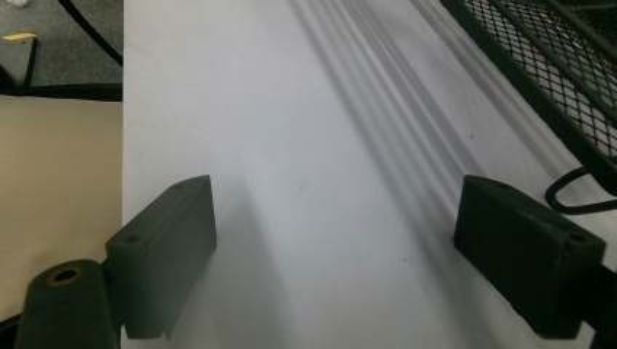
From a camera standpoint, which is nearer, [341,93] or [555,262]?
[555,262]

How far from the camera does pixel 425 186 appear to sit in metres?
0.111

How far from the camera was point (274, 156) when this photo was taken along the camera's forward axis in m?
0.118

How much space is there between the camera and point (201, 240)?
8.2 centimetres

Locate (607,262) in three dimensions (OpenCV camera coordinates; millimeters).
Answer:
(94, 27, 98)

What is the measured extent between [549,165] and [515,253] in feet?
0.221

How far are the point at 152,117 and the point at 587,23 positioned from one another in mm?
171

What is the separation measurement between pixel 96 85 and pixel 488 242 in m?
0.394

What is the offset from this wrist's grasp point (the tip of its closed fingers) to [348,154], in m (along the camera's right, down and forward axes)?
(0.006, -0.016, 0.006)

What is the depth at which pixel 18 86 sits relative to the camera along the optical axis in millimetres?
1027

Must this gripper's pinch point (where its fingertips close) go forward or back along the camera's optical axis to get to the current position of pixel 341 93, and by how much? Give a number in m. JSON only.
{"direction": "forward", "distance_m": 0.021}

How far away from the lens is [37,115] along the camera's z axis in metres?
0.215

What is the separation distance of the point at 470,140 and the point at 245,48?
0.106 metres

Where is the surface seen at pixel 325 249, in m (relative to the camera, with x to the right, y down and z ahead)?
(0.006, 0.024, 0.101)

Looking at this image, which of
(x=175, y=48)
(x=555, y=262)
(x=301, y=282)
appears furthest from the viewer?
(x=175, y=48)

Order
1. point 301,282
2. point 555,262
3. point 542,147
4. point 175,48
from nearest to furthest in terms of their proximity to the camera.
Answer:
point 555,262
point 301,282
point 542,147
point 175,48

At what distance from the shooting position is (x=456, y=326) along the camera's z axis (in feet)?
0.294

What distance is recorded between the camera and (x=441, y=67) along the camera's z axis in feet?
0.460

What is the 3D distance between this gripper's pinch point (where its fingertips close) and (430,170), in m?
0.037

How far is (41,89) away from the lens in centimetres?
32.6

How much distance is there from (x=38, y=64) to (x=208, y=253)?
140.8 cm

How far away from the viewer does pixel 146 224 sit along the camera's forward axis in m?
0.068

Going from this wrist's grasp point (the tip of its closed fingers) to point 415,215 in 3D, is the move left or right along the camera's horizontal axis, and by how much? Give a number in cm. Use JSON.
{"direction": "right", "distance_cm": 2.7}

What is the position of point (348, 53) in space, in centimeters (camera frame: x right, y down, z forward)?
(1.9, -5.6, 14.5)

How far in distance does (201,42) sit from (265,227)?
0.323ft

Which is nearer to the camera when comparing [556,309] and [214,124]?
[556,309]

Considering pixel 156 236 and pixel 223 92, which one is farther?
pixel 223 92
